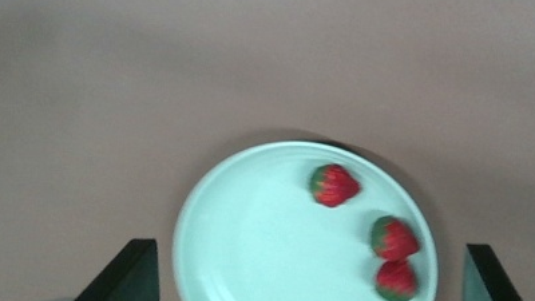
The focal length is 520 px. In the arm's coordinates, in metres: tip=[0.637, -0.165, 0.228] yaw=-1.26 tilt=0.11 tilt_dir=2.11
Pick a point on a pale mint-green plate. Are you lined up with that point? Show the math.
Pale mint-green plate: pixel (276, 268)
Where the gripper would land: (364, 124)
Error right in the picture: about -0.073 m
Error up in the picture: about -0.118 m
Picture right, in the arm's axes = (cos(yaw), sin(yaw)) = (cos(-1.26), sin(-1.26)) = (0.306, -0.952)
Picture up, in the arm's axes = (-sin(yaw), cos(yaw)) = (0.952, 0.306)
Move = error right * picture right + error up * picture up = -0.073 * (0.306, -0.952) + (-0.118) * (0.952, 0.306) = (-0.135, 0.033) m
Target = tip + move = (0.637, -0.165) + (-0.135, 0.033) = (0.502, -0.132) m
Length of the move = sqrt((-0.135)^2 + 0.033^2) = 0.139 m
Lined up (within 0.02 m)? 0.139 >= 0.02, so no
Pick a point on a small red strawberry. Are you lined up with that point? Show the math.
Small red strawberry: pixel (395, 278)
Where the gripper would land: (364, 124)
Error right in the picture: about 0.023 m
Error up in the picture: about -0.109 m
Picture right, in the arm's axes = (cos(yaw), sin(yaw)) = (cos(-1.26), sin(-1.26)) = (0.306, -0.952)
Picture up, in the arm's axes = (-sin(yaw), cos(yaw)) = (0.952, 0.306)
Move = error right * picture right + error up * picture up = 0.023 * (0.306, -0.952) + (-0.109) * (0.952, 0.306) = (-0.097, -0.055) m
Target = tip + move = (0.637, -0.165) + (-0.097, -0.055) = (0.540, -0.220) m
Length of the move = sqrt((-0.097)^2 + (-0.055)^2) = 0.112 m
Lined up (within 0.02 m)? 0.112 >= 0.02, so no
